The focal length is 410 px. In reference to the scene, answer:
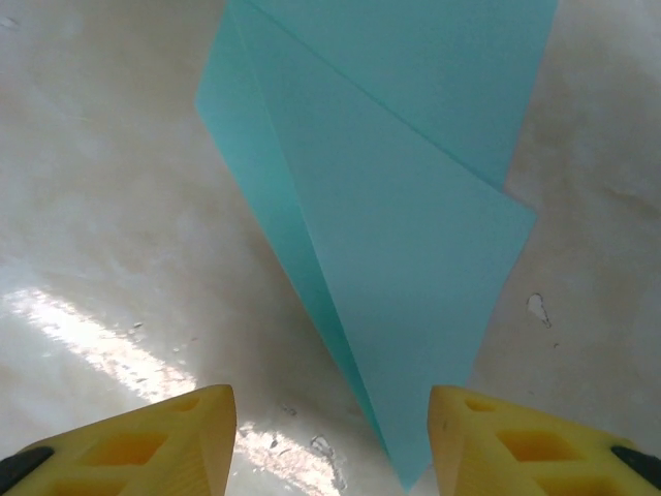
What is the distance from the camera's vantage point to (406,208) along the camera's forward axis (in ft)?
0.410

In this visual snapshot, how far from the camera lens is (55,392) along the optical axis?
0.387 feet

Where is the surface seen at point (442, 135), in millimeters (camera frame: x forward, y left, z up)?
(126, -35, 36)

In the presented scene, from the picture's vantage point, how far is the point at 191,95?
0.119m

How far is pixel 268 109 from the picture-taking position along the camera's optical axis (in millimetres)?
121

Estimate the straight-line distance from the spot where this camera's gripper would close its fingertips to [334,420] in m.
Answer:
0.036

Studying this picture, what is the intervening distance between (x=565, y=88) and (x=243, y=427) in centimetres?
14.7

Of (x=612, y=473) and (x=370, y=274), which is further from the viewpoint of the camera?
(x=370, y=274)

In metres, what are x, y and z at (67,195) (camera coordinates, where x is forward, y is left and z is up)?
(0.117, 0.076, 0.016)

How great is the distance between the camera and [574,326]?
13.1cm

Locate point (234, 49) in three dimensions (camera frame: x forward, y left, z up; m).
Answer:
(0.120, 0.028, 0.060)

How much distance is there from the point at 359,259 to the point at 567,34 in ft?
0.322

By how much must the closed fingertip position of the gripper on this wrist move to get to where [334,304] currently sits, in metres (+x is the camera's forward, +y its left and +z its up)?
(0.031, 0.000, 0.020)

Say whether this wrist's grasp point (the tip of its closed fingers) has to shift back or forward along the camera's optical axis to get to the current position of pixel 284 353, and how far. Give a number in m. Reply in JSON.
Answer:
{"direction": "forward", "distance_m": 0.030}

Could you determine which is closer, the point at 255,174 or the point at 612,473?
the point at 612,473

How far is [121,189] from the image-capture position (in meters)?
0.118

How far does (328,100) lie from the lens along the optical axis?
12.2 centimetres

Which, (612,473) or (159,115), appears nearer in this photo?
(612,473)

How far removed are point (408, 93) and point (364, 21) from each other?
26 millimetres

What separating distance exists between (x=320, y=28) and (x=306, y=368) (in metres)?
0.103

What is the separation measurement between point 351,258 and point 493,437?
0.067 meters

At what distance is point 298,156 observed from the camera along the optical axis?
0.401 ft

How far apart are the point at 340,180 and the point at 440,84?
0.043 meters

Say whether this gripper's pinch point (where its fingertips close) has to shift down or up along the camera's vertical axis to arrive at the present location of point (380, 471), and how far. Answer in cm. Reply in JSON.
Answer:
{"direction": "down", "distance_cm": 3.4}

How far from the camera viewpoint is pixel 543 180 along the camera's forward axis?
0.129 meters
